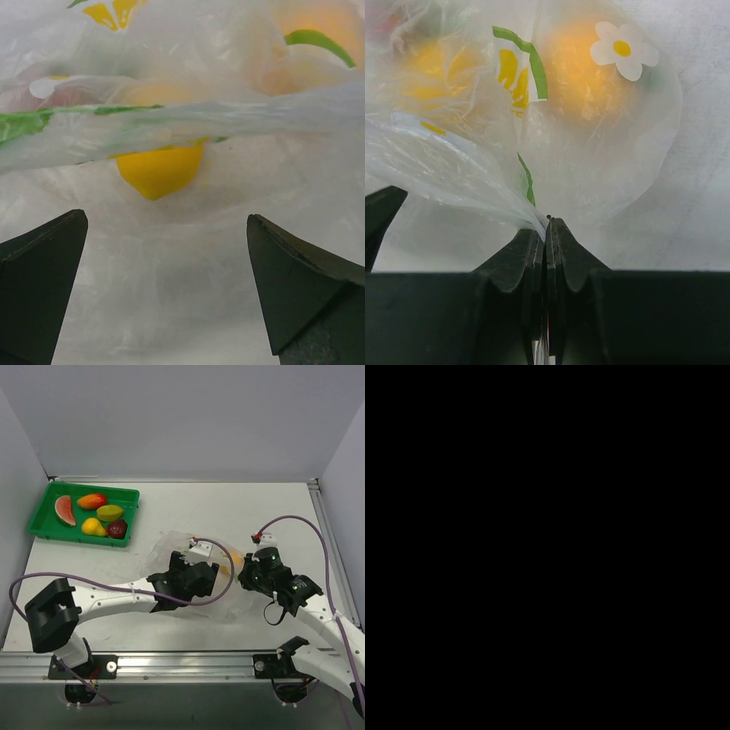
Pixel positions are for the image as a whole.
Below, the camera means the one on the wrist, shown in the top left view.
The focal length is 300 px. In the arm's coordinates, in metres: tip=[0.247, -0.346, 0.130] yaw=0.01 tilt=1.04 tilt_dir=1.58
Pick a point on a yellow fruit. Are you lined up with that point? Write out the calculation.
Yellow fruit: pixel (158, 169)
Where the gripper would land, going straight down: (169, 224)
Offset right in the image ≈ -0.009 m
Offset up in the image ≈ 0.040 m
Image right, in the arm's axes = (cos(yaw), sin(yaw)) = (cos(0.01), sin(0.01)) = (1.000, 0.010)
Image up, in the arm's axes = (-sin(yaw), cos(yaw)) = (-0.010, 1.000)
Move = offset right × image right + offset up × image up = -0.009 × (1.000, 0.010) + 0.040 × (-0.010, 1.000) = (-0.009, 0.040) m
Goal = tip + move = (0.247, -0.346) + (-0.009, 0.040) = (0.238, -0.306) m
Length of the move = √((-0.009)² + 0.040²) = 0.041 m
Lined up (within 0.02 m)? 0.041 ≥ 0.02, so no
